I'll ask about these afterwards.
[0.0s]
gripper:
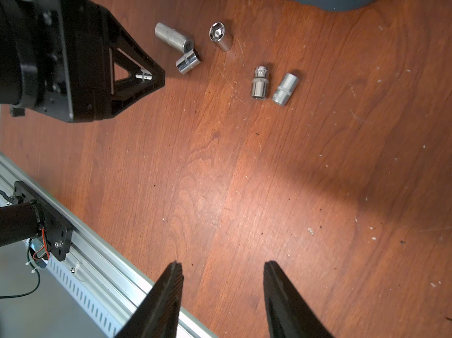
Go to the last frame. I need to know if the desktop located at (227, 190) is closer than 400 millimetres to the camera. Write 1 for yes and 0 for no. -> 1
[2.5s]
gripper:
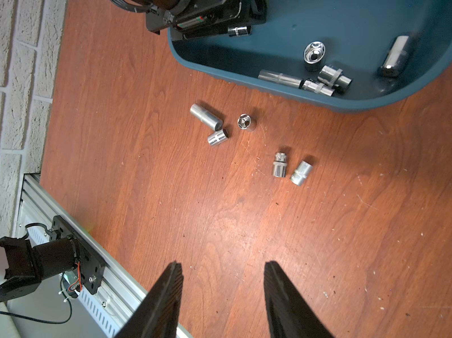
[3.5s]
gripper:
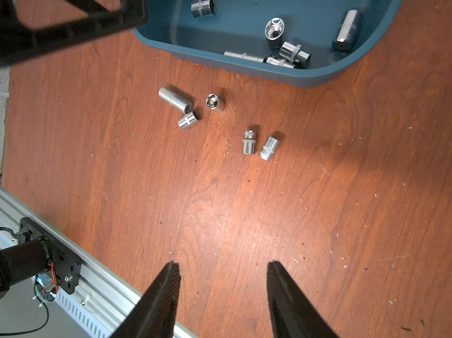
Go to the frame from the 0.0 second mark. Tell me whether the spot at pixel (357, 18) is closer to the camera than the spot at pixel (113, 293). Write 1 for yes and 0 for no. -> 1
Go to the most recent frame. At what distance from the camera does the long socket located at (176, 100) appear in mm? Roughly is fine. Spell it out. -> Two hundred forty-five millimetres.
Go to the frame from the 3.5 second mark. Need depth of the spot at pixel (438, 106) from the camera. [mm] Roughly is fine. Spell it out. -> One hundred sixty-two millimetres.
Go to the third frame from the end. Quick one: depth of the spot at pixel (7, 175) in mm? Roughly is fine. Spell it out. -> Four hundred nineteen millimetres.
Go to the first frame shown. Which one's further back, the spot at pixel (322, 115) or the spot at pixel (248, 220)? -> The spot at pixel (248, 220).
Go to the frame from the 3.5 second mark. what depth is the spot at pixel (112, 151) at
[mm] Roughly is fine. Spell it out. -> Three hundred thirteen millimetres.
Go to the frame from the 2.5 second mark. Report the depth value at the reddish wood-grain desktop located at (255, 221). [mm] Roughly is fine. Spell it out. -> Two hundred thirty-four millimetres.
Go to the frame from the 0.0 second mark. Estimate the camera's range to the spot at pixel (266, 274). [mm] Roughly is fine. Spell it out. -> Ninety-two millimetres.
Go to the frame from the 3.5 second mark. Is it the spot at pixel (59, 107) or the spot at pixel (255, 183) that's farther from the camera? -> The spot at pixel (59, 107).
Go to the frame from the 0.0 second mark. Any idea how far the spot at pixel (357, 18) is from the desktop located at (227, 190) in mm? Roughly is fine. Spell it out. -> One hundred seventy-seven millimetres.
